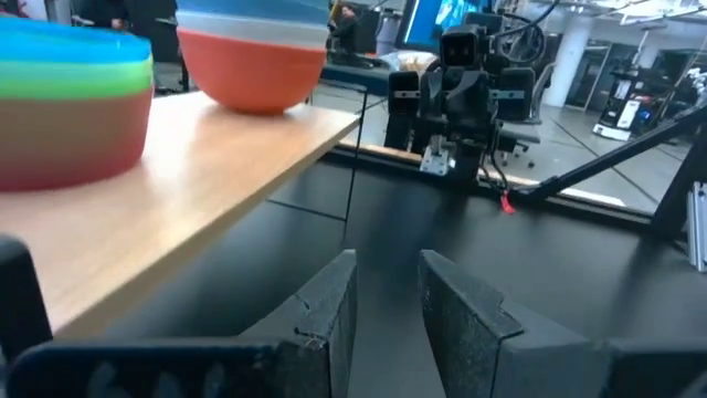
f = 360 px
need distance the red bowl at (x=259, y=76) to the blue bowl at (x=38, y=42)
(Unit: centimetres) Just the number.
19.0
Which is at a greater distance from the camera, the red bowl at (x=259, y=76) or the blue bowl at (x=38, y=42)?
red bowl
how big is the red bowl at (x=259, y=76) lengthwise
(Unit: centimetres) Just the number.
12.4
